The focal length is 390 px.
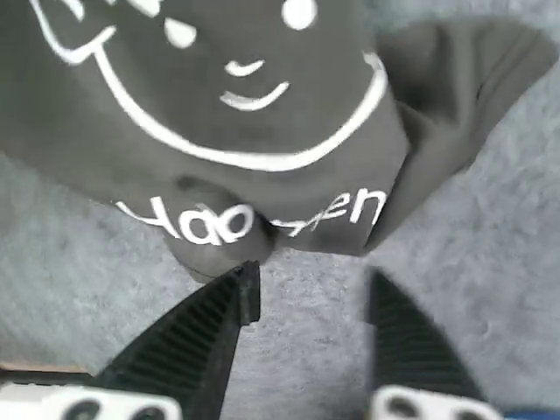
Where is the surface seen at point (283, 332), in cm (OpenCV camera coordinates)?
(-0.3, 7.3, 23.5)

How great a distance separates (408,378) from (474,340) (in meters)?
0.179

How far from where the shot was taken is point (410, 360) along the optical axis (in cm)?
8.8

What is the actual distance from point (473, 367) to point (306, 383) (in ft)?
0.342

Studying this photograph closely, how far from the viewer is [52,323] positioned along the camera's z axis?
23.4cm

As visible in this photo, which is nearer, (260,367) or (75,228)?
(75,228)

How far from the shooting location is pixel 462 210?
19.8 cm

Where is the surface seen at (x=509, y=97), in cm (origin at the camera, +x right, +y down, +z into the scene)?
(9.6, -4.9, 17.2)

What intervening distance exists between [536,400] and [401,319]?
22.6 centimetres

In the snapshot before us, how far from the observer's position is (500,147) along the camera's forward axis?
184 mm

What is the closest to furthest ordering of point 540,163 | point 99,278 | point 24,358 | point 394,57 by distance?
1. point 394,57
2. point 540,163
3. point 99,278
4. point 24,358

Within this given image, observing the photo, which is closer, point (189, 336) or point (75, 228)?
point (189, 336)

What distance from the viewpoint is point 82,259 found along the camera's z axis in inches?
8.41

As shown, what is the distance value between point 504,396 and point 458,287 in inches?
3.85

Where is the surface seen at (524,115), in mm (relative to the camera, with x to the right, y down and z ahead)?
(105, -42, 177)

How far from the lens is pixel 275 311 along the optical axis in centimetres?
22.8

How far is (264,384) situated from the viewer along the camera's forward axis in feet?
0.834

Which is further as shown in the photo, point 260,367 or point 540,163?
point 260,367

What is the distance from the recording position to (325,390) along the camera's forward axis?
256 millimetres

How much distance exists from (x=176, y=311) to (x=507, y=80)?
16.1 cm

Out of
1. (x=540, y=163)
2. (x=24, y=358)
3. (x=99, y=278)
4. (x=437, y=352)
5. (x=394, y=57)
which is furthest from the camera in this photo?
(x=24, y=358)

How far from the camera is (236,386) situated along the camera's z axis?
10.03 inches

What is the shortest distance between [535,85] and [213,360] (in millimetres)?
172
